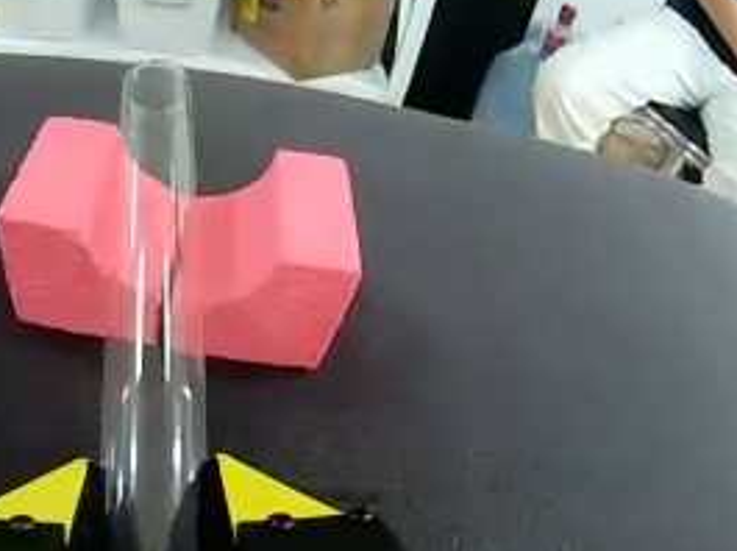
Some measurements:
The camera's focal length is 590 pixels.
By my estimate, the spot at 307,65 is 141.5 cm from the camera.
The spot at 151,154 sits 13.2 cm from the camera.
Of the spot at 666,318 and the spot at 424,109, the one nearer the lens is the spot at 666,318.
The spot at 574,535 sits 15.1 cm from the camera.
The spot at 57,265 lies at roughly 12.0 cm from the camera.
